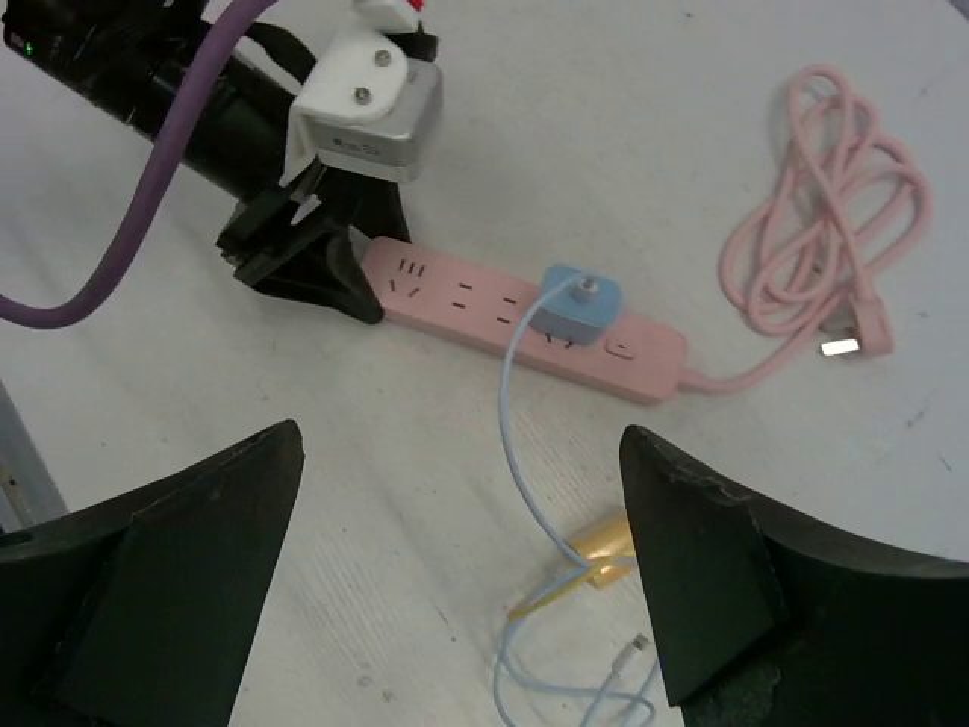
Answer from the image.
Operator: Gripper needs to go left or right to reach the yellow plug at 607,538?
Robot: Right
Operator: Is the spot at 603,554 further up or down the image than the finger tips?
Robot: Down
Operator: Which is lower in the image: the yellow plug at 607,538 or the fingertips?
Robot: The yellow plug at 607,538
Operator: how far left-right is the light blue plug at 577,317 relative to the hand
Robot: 2 inches right
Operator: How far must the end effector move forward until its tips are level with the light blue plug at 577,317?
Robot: Roughly 6 inches
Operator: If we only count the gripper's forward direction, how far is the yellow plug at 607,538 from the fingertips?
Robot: Roughly 2 inches
